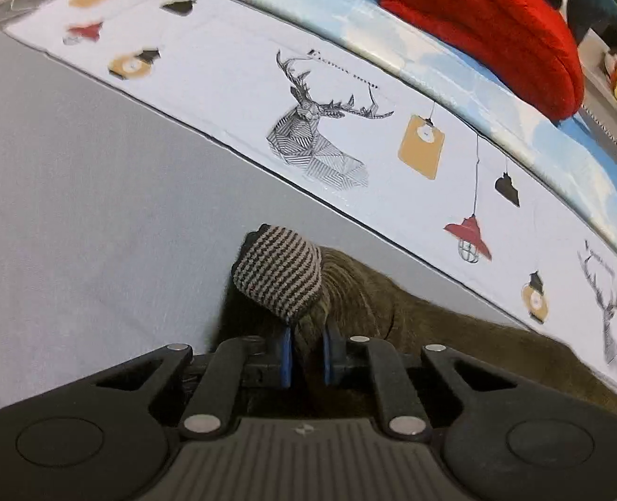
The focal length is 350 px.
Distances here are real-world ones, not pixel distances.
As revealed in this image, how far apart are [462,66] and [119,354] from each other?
79.5cm

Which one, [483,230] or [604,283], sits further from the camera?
[604,283]

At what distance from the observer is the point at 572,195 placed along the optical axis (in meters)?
0.56

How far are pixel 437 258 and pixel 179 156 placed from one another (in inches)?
11.63

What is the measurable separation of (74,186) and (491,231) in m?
0.49

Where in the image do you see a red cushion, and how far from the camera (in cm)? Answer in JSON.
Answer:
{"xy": [481, 18], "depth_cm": 57.4}

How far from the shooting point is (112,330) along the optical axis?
0.24 metres

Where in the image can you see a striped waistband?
[280, 277]

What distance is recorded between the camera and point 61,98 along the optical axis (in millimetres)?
305

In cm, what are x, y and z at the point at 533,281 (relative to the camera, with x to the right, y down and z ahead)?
(31.3, 4.6, 41.4)

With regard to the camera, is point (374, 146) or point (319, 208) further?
point (374, 146)

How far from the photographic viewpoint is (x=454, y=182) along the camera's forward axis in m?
0.44

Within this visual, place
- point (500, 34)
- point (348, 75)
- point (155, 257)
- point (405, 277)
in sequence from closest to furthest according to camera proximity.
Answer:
point (155, 257) → point (405, 277) → point (348, 75) → point (500, 34)

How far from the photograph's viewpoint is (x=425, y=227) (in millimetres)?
386

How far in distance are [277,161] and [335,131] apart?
3.86 inches

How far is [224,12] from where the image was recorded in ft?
1.53

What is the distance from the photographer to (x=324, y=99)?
433mm

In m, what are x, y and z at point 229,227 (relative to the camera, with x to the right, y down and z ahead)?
(-0.071, -0.021, 0.309)

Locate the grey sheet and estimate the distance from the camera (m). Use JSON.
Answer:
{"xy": [58, 205], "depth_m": 0.260}

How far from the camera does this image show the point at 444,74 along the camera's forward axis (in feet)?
1.93
